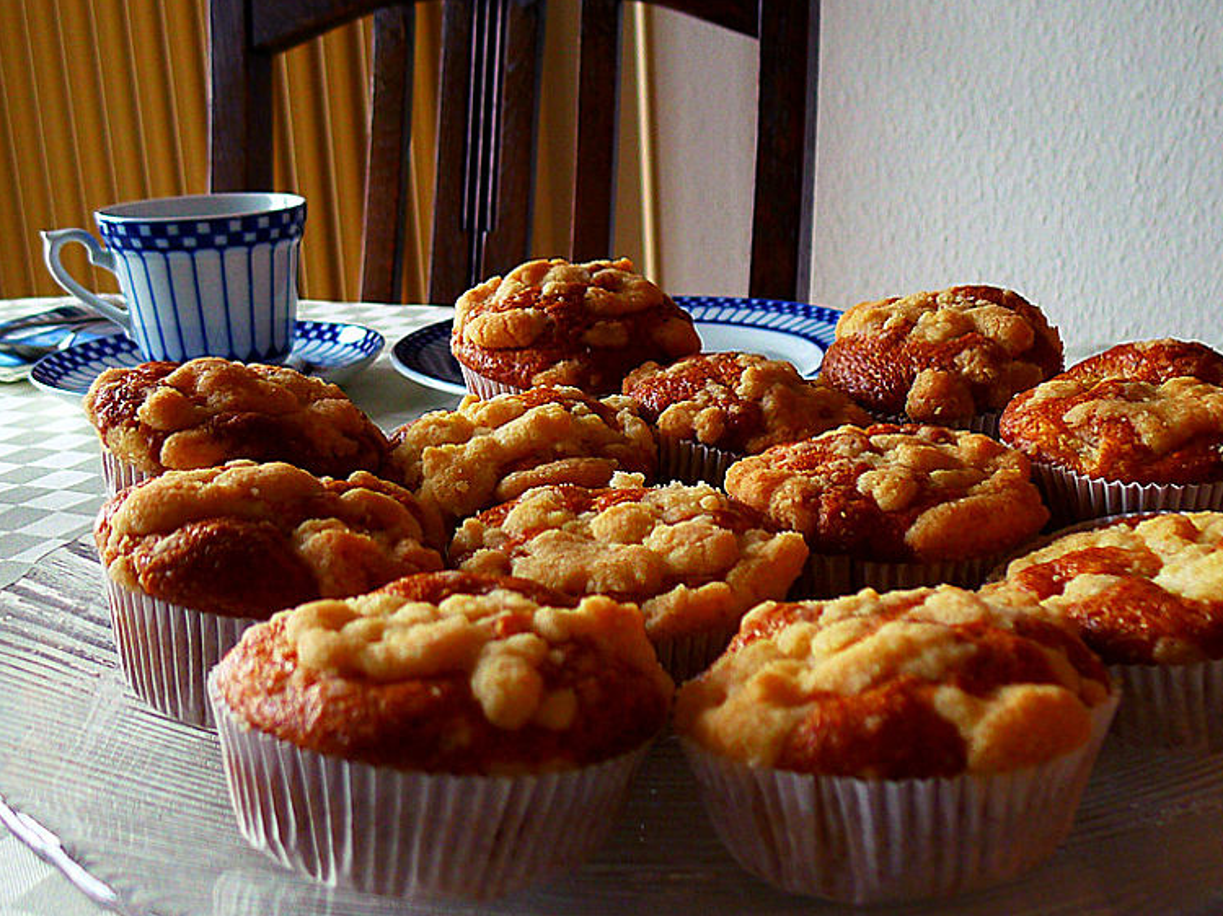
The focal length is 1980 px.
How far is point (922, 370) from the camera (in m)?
0.594
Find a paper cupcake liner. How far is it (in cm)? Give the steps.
Position in the image: (413, 817)
Edges: (230, 797), (605, 836)
Apparent size = sqrt((605 - 230)^2 + (836 - 797)^2) = 377 px
True size: about 6.8 cm
Depth = focal length * true size / apparent size = 1980 * 6.8 / 377 = 35.7 cm
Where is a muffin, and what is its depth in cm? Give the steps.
Position in the image: (436, 732)
Edges: (224, 758), (667, 706)
Apparent size = sqrt((667 - 224)^2 + (758 - 706)^2) = 446 px
True size: about 8.2 cm
Depth = focal length * true size / apparent size = 1980 * 8.2 / 446 = 36.4 cm
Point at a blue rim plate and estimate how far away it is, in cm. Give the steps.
Position in the image: (706, 315)
Edges: (390, 357), (840, 315)
Apparent size = sqrt((840 - 390)^2 + (357 - 315)^2) = 452 px
True size: about 16.9 cm
Depth = focal length * true size / apparent size = 1980 * 16.9 / 452 = 74.0 cm
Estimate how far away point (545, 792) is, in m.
0.360
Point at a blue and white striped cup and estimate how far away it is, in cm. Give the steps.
Position in the image: (196, 274)
Edges: (43, 251), (294, 284)
Apparent size = sqrt((294 - 43)^2 + (284 - 251)^2) = 253 px
True size: about 9.0 cm
Depth = focal length * true size / apparent size = 1980 * 9.0 / 253 = 70.4 cm
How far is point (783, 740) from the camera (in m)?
0.364
